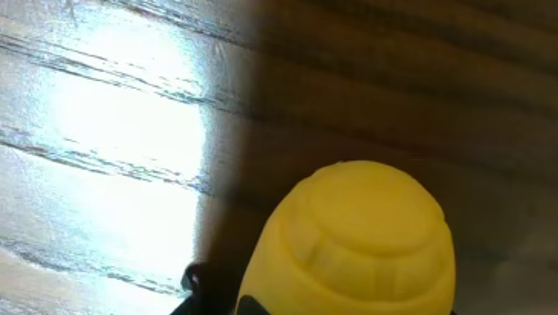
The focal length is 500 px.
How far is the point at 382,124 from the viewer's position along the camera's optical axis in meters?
0.074

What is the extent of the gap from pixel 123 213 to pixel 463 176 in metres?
0.058

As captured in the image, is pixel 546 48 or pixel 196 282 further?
pixel 196 282

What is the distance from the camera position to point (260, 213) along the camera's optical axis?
8.6cm

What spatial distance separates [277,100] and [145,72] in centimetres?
2.0

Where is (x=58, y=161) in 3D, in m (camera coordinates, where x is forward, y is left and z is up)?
(0.084, 0.036, -0.001)

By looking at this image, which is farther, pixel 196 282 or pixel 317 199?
pixel 196 282

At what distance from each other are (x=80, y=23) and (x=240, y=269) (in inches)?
1.98

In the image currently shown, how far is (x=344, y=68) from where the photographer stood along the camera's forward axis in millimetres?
70

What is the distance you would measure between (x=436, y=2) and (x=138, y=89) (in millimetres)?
44

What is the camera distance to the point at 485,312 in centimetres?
9.4

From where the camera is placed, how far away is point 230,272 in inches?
3.70

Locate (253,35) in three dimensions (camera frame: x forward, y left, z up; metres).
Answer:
(0.069, 0.004, 0.017)

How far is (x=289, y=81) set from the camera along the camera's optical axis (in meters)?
0.072

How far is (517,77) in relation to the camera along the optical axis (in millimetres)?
68

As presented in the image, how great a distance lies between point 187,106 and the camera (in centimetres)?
7.6

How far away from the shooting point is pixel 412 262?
6.2cm

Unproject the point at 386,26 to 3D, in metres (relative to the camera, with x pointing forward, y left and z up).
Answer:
(0.066, -0.015, 0.018)

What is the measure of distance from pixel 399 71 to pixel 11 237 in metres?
0.076

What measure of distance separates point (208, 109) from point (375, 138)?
2.6 centimetres
